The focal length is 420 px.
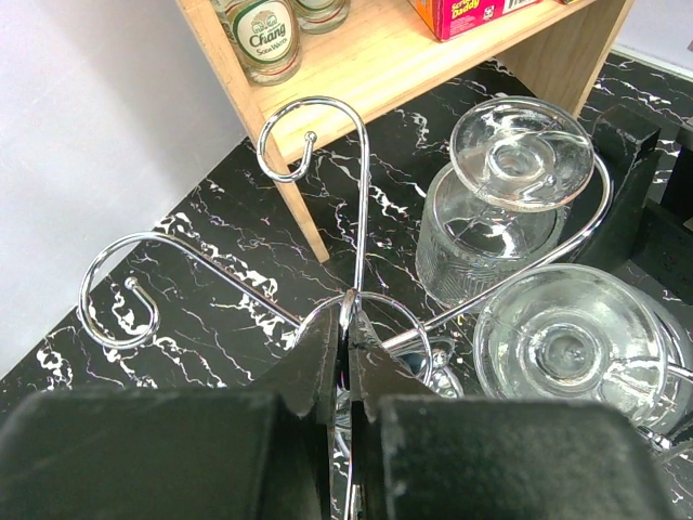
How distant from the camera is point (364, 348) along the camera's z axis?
0.348 ft

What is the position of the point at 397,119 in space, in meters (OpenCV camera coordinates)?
(0.074, -0.213, 0.623)

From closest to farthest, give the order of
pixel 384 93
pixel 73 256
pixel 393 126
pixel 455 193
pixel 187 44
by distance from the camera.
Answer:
pixel 455 193 < pixel 384 93 < pixel 187 44 < pixel 73 256 < pixel 393 126

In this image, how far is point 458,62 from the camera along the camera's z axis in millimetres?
368

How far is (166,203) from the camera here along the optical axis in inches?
23.82

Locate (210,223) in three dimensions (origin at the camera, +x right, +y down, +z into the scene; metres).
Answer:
(-0.196, -0.057, 0.600)

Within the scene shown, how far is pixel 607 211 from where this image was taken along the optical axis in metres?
0.177

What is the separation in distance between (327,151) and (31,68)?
13.81 inches

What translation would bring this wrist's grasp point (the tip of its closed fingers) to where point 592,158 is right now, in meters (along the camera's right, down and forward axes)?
(0.098, -0.060, 0.015)

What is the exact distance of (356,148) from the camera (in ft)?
2.009

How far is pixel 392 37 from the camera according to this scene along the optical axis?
390 millimetres

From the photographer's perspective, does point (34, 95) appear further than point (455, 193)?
Yes

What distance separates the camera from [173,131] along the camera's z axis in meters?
0.546

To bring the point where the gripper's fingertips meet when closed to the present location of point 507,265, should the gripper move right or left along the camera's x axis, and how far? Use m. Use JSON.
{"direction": "right", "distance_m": 0.076}

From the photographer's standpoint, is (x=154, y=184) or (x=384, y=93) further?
(x=154, y=184)

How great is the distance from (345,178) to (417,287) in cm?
19.1

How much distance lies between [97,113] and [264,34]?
24.0 cm

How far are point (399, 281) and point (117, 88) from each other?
1.267ft

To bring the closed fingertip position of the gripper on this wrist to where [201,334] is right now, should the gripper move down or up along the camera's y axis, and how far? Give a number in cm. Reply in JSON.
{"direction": "down", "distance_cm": 7.0}

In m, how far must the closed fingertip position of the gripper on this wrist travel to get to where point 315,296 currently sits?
0.386

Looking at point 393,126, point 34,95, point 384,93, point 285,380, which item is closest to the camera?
point 285,380

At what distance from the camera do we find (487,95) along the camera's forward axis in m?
0.614

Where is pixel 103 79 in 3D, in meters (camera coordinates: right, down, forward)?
(-0.258, -0.195, 0.441)

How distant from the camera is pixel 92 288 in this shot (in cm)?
58.5

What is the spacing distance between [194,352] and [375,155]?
14.19 inches

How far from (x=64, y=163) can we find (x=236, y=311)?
254mm

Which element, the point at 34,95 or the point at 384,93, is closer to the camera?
the point at 384,93
